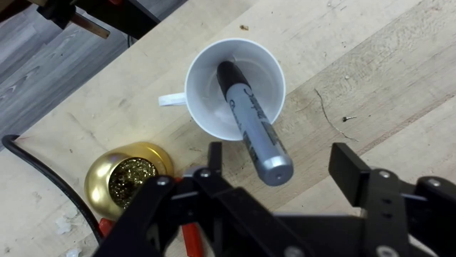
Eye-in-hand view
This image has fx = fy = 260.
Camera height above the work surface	27.1 cm
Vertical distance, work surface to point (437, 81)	0.0 cm
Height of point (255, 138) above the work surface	11.6 cm
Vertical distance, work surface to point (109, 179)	6.7 cm
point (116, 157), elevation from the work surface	5.6 cm
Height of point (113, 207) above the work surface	6.5 cm
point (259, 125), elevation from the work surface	10.8 cm
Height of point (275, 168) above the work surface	13.3 cm
